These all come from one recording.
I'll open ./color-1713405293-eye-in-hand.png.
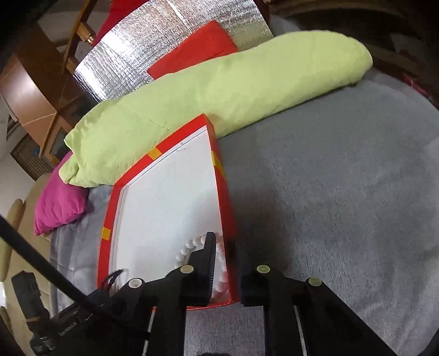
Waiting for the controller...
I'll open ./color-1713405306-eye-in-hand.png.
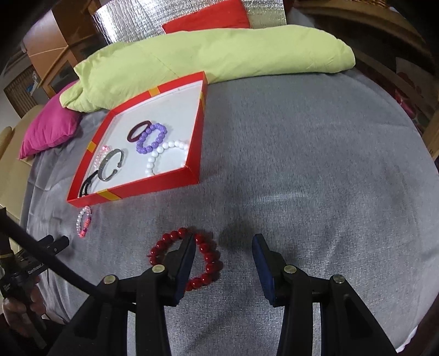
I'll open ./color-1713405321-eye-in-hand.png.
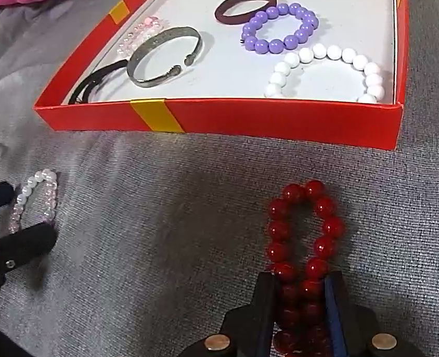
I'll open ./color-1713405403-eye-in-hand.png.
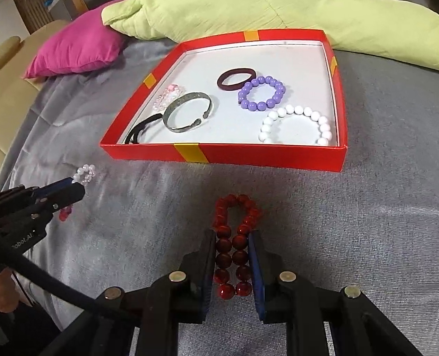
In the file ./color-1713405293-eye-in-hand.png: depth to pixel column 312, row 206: 0.142 m.
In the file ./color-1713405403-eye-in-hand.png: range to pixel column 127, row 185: 0.215 m.
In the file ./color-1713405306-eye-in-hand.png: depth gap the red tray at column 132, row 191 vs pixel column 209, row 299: 0.066 m.
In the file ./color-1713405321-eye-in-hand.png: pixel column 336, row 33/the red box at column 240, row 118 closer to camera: The red box at column 240, row 118.
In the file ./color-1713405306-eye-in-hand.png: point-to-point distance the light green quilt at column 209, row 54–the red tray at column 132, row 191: 0.312 m.
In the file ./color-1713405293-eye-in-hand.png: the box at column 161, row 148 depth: 0.288 m.
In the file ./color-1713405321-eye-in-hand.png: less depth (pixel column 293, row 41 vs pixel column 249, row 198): Pixel column 249, row 198.
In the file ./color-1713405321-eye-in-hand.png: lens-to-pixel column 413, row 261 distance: 0.109 m.
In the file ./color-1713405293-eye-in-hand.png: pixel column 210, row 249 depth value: 0.100 m.
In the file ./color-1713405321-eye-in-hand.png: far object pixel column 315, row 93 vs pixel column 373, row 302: Pixel column 315, row 93.
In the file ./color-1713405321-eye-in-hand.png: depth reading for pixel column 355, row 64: 0.166 m.
